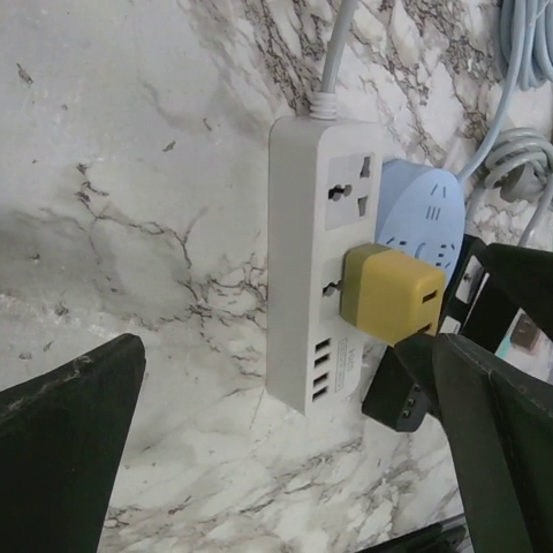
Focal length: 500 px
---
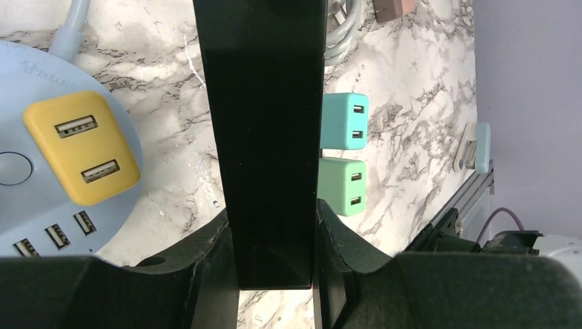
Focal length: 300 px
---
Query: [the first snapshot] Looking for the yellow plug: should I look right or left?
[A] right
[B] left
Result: A
